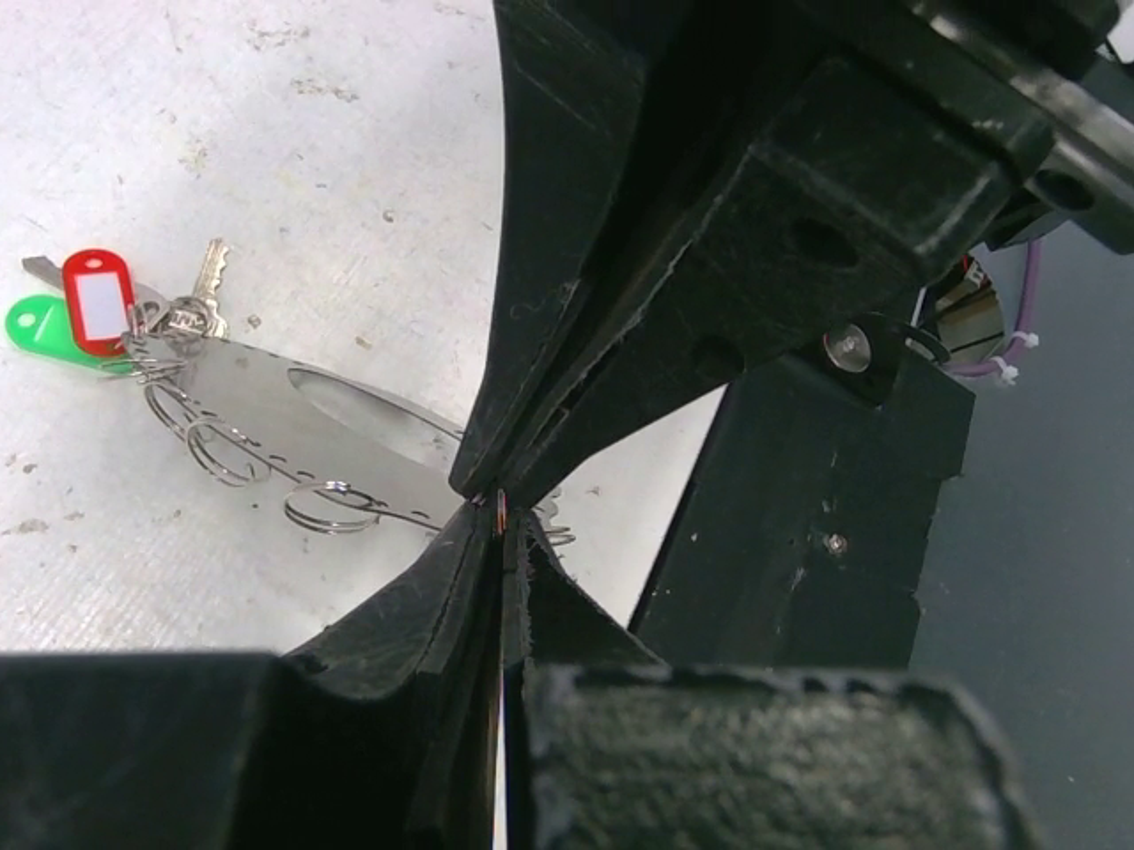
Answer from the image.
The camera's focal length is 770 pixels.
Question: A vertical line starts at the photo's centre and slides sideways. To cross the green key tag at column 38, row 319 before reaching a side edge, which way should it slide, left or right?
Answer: Left

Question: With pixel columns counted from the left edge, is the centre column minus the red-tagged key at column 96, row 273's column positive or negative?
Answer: Positive

